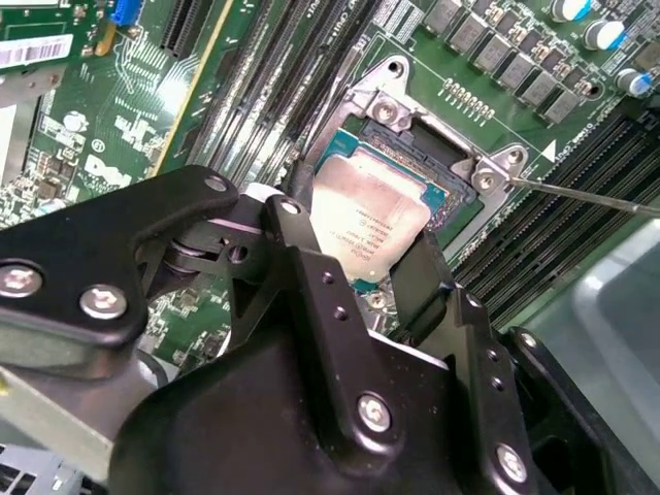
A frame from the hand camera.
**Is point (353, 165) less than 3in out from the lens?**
no

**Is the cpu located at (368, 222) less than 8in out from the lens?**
yes

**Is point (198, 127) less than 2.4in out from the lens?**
no

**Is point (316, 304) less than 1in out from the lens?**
no

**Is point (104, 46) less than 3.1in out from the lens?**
no

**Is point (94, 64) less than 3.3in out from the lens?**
no

